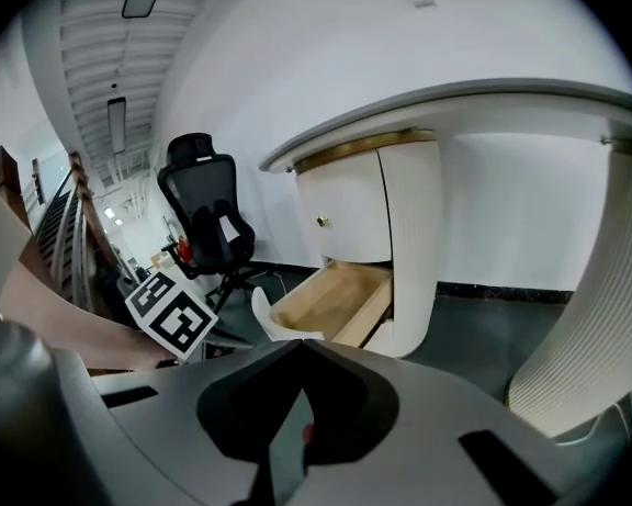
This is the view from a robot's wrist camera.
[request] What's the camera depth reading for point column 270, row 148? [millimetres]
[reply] 854 millimetres
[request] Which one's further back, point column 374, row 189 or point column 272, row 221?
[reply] point column 272, row 221
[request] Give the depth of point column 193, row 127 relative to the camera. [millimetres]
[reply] 1071 millimetres
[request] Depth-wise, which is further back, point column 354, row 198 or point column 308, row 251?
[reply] point column 308, row 251
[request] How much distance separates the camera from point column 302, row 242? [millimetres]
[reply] 1105 millimetres
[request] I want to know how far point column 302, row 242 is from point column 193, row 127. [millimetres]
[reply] 1467 millimetres
